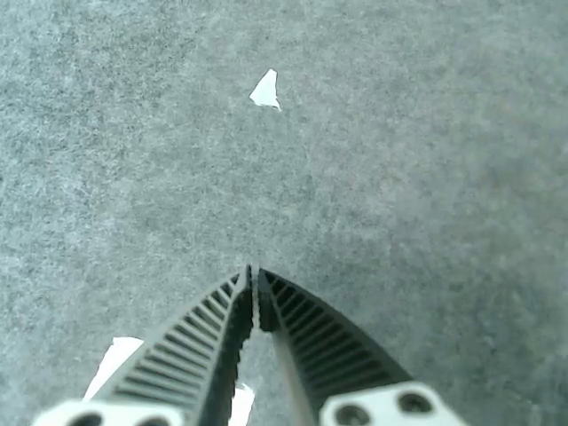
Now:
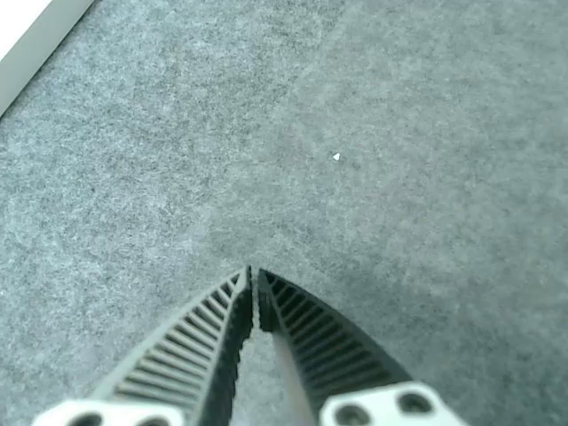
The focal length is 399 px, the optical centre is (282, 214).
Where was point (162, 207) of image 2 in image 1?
[78, 187]
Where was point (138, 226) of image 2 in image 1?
[55, 211]
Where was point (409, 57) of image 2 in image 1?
out of view
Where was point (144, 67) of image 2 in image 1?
[37, 37]
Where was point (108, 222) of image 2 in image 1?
[22, 211]
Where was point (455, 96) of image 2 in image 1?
[371, 29]
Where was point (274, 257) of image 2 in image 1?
[202, 224]
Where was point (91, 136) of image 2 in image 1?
out of view
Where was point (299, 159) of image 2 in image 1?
[217, 117]
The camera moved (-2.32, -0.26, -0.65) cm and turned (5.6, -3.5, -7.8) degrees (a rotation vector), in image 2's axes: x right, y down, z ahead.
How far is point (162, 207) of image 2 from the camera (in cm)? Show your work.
In image 1: (78, 187)
Lens distortion: small
Without the rotation = (78, 187) rotated by (-5.6, 3.5, 7.8) degrees = (111, 201)
Shift in x = 111 - 162 = -51 px
Pixels from centre = 111 - 282 = -171 px
Depth = (focal length * move right - pixels from centre * move ahead) / shift = (399 * (-2.32) - (-171) * (-0.65)) / (-51) = (-925.68 - 111.15) / (-51) = -1036.83 / (-51) = 20.3 cm
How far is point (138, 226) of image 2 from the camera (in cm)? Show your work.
In image 1: (55, 211)
Lens distortion: small
Without the rotation = (55, 211) rotated by (-5.6, 3.5, 7.8) degrees = (86, 221)
Shift in x = 86 - 138 = -52 px
Pixels from centre = 86 - 282 = -196 px
Depth = (focal length * move right - pixels from centre * move ahead) / shift = (399 * (-2.32) - (-196) * (-0.65)) / (-52) = (-925.68 - 127.4) / (-52) = -1053.08 / (-52) = 20.3 cm
